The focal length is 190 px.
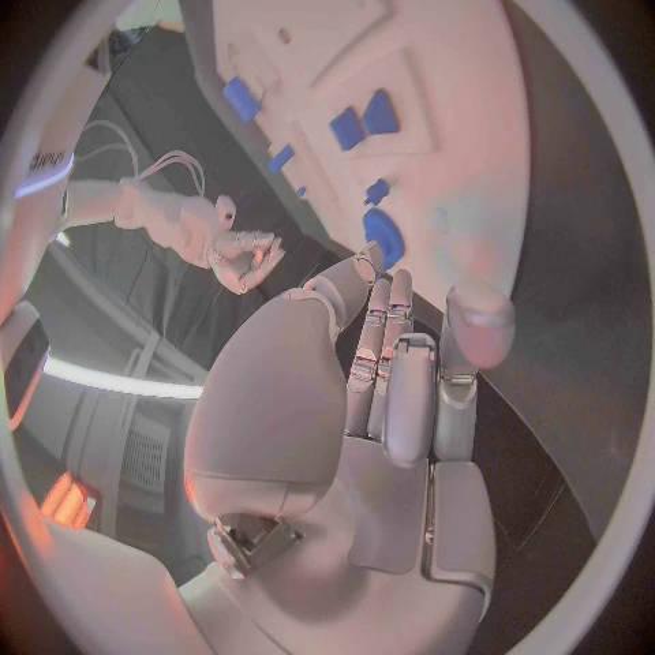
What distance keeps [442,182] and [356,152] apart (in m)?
0.078

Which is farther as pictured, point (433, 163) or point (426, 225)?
point (426, 225)

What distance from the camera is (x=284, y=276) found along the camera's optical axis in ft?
4.508

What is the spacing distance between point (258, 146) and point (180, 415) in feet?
7.473

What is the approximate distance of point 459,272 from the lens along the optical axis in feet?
0.456

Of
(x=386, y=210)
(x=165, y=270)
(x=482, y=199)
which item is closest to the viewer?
(x=482, y=199)

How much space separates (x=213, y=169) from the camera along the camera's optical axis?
84.2cm

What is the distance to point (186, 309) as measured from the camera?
100.2cm

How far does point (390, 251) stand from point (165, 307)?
4.478 feet

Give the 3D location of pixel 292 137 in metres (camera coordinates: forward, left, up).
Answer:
(0.193, 0.051, 0.204)

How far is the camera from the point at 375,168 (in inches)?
5.51

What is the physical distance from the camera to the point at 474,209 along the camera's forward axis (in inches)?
3.47

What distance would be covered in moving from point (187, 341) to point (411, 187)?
1432 millimetres

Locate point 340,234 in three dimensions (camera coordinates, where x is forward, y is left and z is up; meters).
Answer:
(0.323, -0.017, 0.140)

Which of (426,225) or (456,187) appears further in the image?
(426,225)

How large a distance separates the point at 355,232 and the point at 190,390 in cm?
201.0

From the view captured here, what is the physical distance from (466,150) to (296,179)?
0.945 ft

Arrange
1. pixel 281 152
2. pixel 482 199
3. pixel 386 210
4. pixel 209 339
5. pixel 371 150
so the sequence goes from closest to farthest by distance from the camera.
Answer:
pixel 482 199 < pixel 371 150 < pixel 386 210 < pixel 281 152 < pixel 209 339

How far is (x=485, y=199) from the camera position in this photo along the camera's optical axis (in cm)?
7.6

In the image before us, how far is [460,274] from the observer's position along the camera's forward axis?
139mm

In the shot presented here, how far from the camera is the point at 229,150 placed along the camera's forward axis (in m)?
0.845

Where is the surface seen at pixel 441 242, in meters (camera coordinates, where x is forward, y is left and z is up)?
(0.136, -0.094, 0.060)
